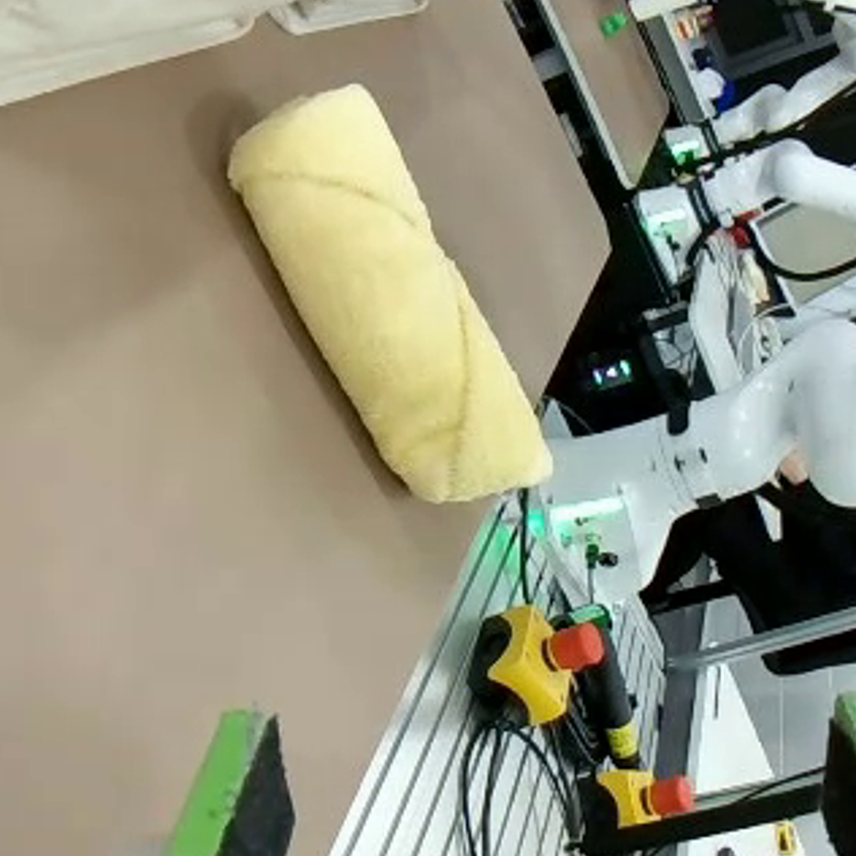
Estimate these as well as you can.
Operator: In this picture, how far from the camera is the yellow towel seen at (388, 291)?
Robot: 45.1 cm.
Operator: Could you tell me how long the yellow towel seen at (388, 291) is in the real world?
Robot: 21.4 cm.
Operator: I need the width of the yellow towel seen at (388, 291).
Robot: 8.0 cm.
